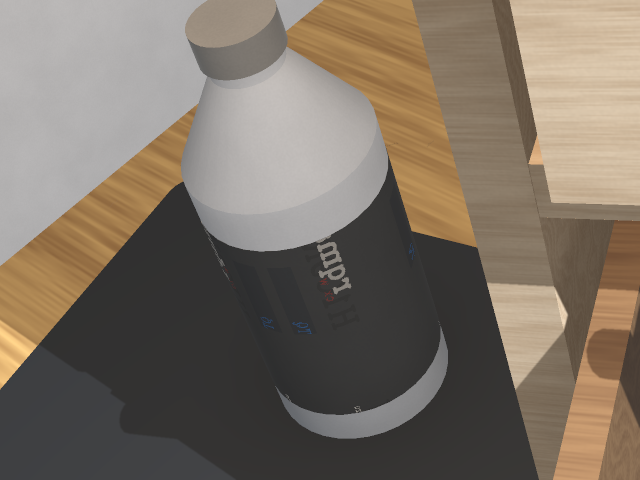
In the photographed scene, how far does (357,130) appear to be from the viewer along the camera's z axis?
45.6 cm

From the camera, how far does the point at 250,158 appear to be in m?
0.45

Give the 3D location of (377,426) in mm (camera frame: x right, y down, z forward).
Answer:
(22, 70, 526)

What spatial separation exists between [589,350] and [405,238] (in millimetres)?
224

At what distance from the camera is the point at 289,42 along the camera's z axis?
729mm

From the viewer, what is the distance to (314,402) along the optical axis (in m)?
0.52

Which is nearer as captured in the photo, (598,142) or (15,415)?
(598,142)

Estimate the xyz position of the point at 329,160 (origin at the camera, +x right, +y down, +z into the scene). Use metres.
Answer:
(0.003, -0.026, 0.448)

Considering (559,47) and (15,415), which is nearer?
(559,47)

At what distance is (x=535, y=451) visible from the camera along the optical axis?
0.33 m

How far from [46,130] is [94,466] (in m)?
0.26

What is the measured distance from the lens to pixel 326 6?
0.74m

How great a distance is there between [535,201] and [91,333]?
1.222ft

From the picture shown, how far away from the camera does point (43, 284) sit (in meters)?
0.65

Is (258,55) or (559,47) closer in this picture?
(559,47)

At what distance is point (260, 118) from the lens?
0.44 meters

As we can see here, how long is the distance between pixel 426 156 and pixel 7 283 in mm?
204
